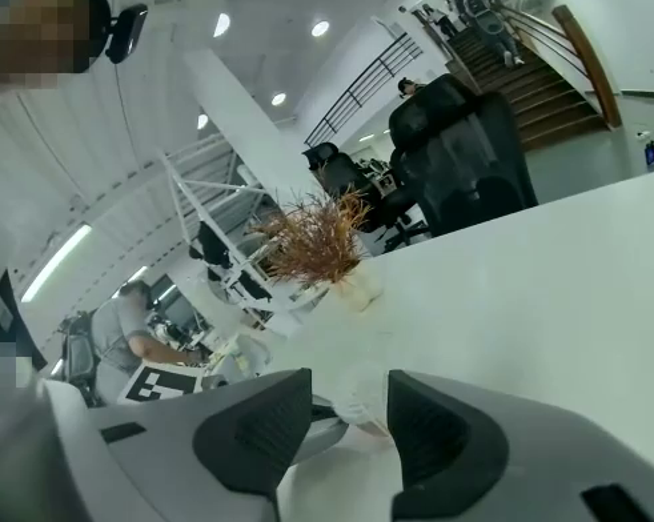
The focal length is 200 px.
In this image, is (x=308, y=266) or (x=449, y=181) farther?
(x=449, y=181)

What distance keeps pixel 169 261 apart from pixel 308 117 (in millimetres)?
6155

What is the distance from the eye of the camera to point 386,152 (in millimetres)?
6740

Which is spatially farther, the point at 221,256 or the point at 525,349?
the point at 221,256

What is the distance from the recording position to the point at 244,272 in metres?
1.26

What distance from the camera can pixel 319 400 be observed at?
19.8cm

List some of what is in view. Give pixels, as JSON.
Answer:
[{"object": "lid", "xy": [361, 401]}]

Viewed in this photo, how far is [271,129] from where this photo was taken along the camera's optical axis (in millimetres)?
1223

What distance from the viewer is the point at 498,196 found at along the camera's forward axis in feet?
1.78

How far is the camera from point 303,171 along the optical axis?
51.12 inches

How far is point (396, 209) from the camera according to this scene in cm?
134.1

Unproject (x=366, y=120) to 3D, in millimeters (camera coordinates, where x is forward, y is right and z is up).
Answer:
(5187, 1057, 4128)

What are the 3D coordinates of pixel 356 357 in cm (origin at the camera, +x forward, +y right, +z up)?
(29.8, 4.4, -15.4)

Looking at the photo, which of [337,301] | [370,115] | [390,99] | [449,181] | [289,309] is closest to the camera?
[337,301]

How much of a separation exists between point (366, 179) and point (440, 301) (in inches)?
59.38

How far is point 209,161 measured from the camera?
1.42 metres

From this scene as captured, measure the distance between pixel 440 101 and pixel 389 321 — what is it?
728 millimetres

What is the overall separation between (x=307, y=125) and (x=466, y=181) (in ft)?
24.88
